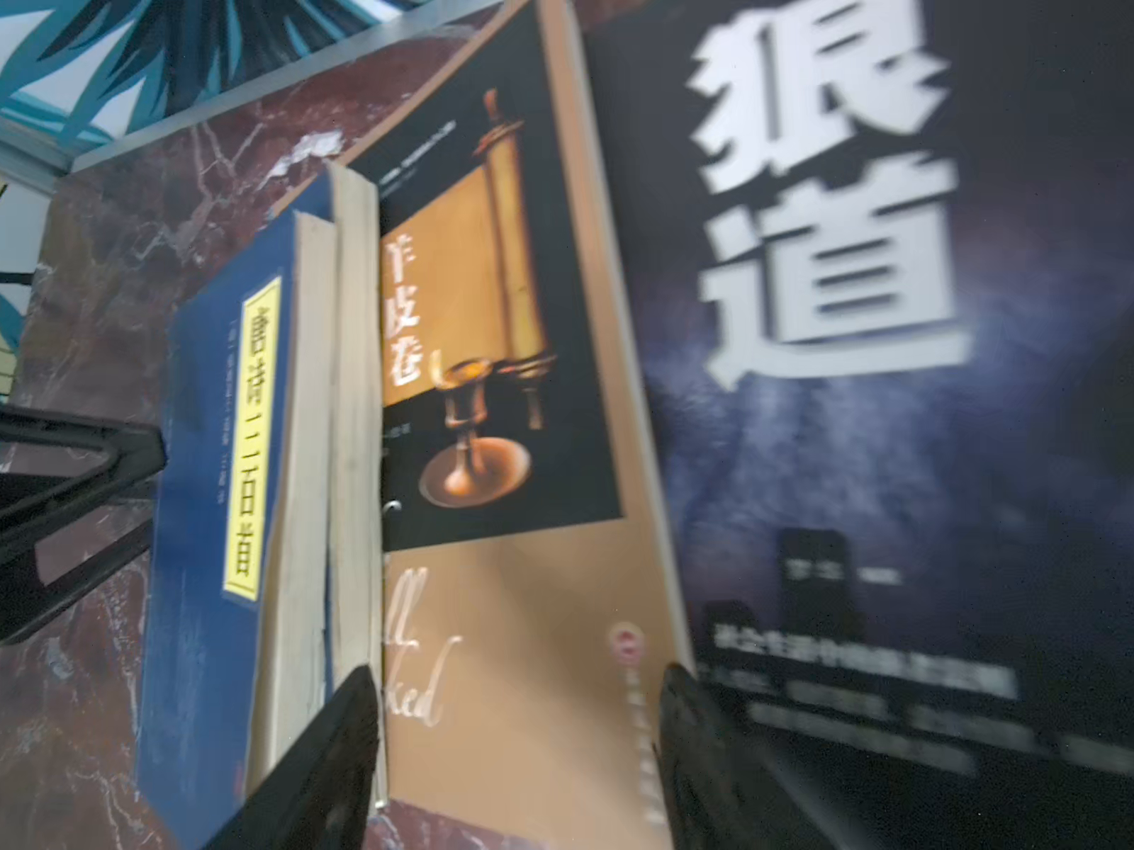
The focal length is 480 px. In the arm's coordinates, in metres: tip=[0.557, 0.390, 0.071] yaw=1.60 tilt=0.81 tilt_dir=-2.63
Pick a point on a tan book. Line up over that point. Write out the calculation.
Tan book: pixel (509, 647)
Where the gripper would land: (547, 671)
Offset right in the image ≈ -0.011 m
Offset up in the image ≈ 0.004 m
Image right, in the arm's axes = (cos(yaw), sin(yaw)) = (cos(1.60), sin(1.60)) = (-0.029, 1.000)
Image up, in the arm's axes = (-sin(yaw), cos(yaw)) = (-1.000, -0.029)
Move = offset right × image right + offset up × image up = -0.011 × (-0.029, 1.000) + 0.004 × (-1.000, -0.029) = (-0.004, -0.011) m
Target = tip + move = (0.557, 0.390) + (-0.004, -0.011) = (0.553, 0.379) m
Length of the move = √((-0.004)² + (-0.011)²) = 0.012 m
Lined up before the move (within 0.02 m)? 0.012 < 0.02, so yes
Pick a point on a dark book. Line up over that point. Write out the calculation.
Dark book: pixel (878, 367)
Where the gripper would land: (547, 671)
Offset right in the image ≈ 0.072 m
Offset up in the image ≈ 0.060 m
Image right, in the arm's axes = (cos(yaw), sin(yaw)) = (cos(1.60), sin(1.60)) = (-0.029, 1.000)
Image up, in the arm's axes = (-sin(yaw), cos(yaw)) = (-1.000, -0.029)
Move = offset right × image right + offset up × image up = 0.072 × (-0.029, 1.000) + 0.060 × (-1.000, -0.029) = (-0.062, 0.070) m
Target = tip + move = (0.557, 0.390) + (-0.062, 0.070) = (0.495, 0.460) m
Length of the move = √((-0.062)² + 0.070²) = 0.094 m
Lined up before the move (within 0.02 m)? 0.094 ≥ 0.02, so no
